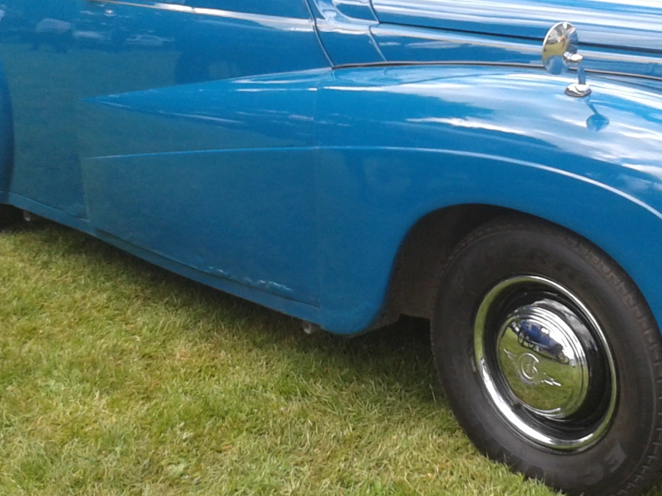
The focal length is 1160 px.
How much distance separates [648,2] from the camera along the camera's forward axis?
10.2 ft

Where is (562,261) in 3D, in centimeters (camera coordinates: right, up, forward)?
(57, -3, 285)

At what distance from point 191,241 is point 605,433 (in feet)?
5.31

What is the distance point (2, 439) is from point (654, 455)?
195cm

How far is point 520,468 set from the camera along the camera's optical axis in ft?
10.5

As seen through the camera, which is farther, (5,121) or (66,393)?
(5,121)

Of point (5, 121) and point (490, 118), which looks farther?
point (5, 121)

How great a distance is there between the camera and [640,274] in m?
2.67

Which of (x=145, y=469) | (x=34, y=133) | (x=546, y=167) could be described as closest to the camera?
(x=546, y=167)

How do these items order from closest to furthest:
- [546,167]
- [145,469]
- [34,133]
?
[546,167], [145,469], [34,133]

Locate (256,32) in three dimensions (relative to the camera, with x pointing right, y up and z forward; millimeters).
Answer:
(-233, 677, 3617)

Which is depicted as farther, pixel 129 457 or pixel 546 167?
pixel 129 457

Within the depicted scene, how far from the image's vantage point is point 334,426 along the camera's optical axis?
142 inches

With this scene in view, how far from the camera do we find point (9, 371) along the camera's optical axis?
13.3ft

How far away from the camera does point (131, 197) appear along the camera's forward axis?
415 cm

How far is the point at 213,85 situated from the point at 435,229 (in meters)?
0.96

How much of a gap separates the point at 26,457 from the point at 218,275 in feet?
2.79

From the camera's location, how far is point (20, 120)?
462 cm

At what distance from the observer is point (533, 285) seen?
3.02 m

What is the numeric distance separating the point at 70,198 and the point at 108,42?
713 mm

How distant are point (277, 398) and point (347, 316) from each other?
0.46m

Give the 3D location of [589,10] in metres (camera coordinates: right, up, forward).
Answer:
(0.72, 0.66, 3.15)

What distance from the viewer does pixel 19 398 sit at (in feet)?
12.7
